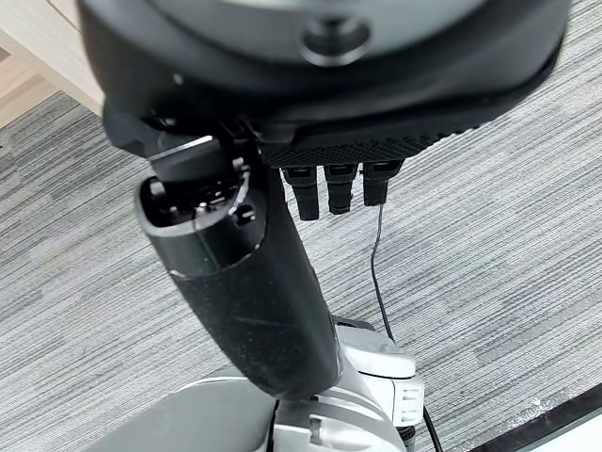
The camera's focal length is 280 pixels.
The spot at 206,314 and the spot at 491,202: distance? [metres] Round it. 0.65 m.
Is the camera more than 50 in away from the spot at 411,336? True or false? False.
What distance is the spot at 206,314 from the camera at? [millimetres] 83 mm.
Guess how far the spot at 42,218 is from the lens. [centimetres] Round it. 71 cm.
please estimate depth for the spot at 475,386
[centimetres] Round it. 53 cm.
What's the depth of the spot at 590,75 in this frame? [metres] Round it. 0.59 m.
